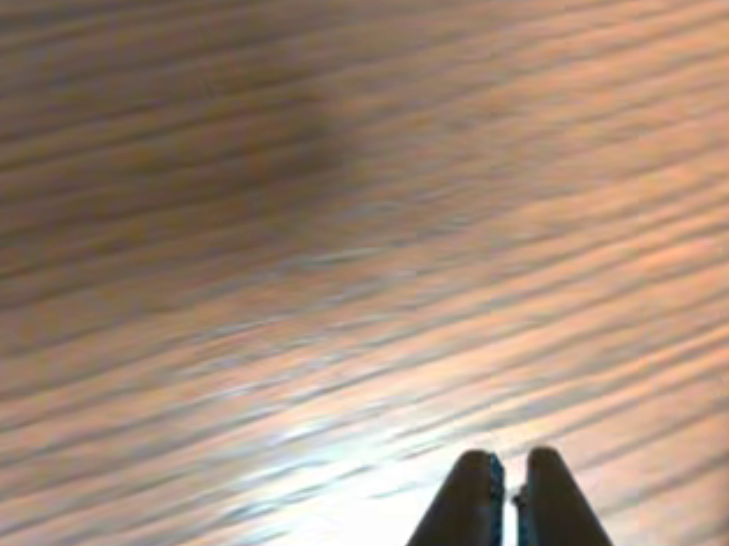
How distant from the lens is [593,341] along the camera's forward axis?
0.160 meters

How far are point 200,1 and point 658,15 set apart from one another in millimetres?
97

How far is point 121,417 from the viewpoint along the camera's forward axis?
0.148 metres

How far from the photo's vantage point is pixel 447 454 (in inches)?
6.17

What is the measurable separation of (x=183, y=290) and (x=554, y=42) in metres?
0.090

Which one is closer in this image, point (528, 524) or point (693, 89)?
point (528, 524)

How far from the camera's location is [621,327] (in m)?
0.161

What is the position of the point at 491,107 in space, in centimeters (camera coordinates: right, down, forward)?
(2.7, -3.5, 15.3)

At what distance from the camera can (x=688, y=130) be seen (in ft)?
0.525

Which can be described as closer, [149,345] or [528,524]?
[528,524]

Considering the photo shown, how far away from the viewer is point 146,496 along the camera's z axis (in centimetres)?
14.9

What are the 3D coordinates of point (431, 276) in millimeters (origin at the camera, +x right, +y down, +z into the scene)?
(14, 1, 154)

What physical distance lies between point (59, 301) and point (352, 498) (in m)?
0.066

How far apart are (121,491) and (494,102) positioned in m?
0.103

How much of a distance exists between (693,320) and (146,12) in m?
0.130

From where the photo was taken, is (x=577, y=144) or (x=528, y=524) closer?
(x=528, y=524)

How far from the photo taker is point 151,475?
0.489ft

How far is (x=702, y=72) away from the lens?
0.160 metres

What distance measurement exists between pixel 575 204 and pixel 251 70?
7.2cm

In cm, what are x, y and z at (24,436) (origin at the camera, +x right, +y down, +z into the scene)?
(-5.8, 2.8, 14.6)

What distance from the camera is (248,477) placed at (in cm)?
15.2
